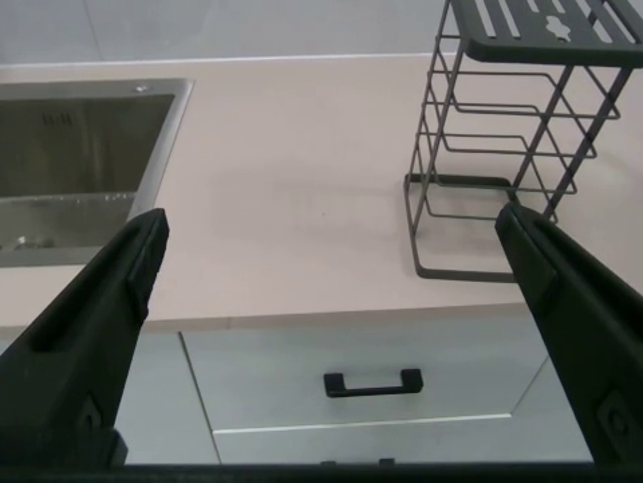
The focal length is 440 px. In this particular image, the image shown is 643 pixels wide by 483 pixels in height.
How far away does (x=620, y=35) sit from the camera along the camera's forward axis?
29.0 cm

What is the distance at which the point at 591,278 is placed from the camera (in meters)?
0.098

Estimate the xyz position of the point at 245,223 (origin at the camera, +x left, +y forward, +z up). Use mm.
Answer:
(81, 469, 19)

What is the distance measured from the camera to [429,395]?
51.5cm

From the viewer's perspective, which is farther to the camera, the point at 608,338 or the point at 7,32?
the point at 7,32

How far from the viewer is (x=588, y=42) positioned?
0.935 ft

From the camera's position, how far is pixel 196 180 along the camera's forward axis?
1.727 feet

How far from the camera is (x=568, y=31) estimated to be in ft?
0.960

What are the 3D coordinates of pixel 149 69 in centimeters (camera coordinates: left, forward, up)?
(31.5, 79.7, 31.5)

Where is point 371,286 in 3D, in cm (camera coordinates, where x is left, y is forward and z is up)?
(-4.5, 40.3, -4.1)

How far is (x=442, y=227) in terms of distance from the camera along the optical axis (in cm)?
46.3

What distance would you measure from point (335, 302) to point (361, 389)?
14.4 centimetres

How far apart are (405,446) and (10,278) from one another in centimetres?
51.9

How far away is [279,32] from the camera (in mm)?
810

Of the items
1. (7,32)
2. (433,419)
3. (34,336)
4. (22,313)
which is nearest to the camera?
(34,336)

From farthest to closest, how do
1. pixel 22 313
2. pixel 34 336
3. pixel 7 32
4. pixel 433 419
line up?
1. pixel 7 32
2. pixel 433 419
3. pixel 22 313
4. pixel 34 336

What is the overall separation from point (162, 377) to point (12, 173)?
554mm

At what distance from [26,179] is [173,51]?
351 mm

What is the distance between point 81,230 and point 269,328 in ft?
1.642

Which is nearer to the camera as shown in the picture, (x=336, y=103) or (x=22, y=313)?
(x=22, y=313)

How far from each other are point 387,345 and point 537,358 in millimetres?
175

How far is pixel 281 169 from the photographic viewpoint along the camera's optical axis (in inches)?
21.46
